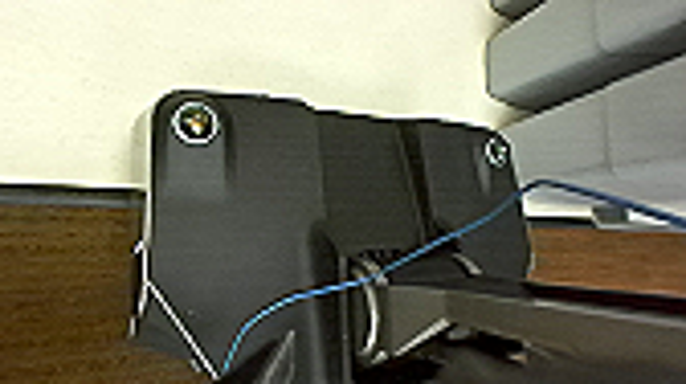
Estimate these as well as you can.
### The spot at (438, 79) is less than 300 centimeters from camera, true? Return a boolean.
true

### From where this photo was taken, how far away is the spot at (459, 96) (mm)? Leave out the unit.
1076

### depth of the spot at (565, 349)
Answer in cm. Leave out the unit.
24.7

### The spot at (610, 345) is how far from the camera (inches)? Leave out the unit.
8.9

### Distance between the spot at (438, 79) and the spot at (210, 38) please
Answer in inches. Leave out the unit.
24.0

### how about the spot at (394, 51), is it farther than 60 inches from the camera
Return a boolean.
false

